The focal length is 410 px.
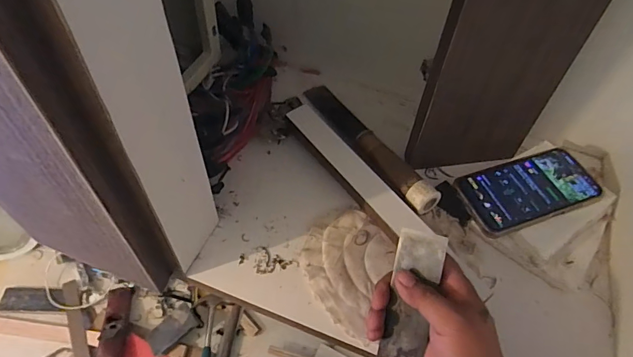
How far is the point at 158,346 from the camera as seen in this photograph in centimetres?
90.1

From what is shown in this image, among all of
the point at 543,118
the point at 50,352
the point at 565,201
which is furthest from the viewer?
the point at 50,352

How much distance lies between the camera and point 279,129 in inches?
20.89

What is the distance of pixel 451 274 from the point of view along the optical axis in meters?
0.363

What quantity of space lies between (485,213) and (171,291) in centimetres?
82.6

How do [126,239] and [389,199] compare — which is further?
[389,199]

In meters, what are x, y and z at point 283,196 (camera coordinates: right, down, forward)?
(-0.040, 0.021, 0.489)

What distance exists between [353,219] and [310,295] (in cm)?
10.1

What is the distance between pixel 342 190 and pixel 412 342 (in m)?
0.189

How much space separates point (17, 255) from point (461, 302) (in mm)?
1153

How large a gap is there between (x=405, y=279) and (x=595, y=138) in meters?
0.370

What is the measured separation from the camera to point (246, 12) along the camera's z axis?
1.710 ft

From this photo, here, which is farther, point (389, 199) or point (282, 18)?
point (282, 18)

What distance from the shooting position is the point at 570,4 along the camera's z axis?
37.4 centimetres

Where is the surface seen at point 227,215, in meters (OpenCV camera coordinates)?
(-0.102, 0.042, 0.466)

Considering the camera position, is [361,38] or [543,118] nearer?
[543,118]

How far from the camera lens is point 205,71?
531 mm

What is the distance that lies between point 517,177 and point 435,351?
0.791 ft

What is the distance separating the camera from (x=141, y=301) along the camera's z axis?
100.3 cm

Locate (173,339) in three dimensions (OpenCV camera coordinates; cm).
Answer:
(-32.1, 36.0, 90.9)

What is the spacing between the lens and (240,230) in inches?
17.98

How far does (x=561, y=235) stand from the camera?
44.1 cm

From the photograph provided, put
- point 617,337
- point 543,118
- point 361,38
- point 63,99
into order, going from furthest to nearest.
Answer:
point 361,38, point 543,118, point 617,337, point 63,99
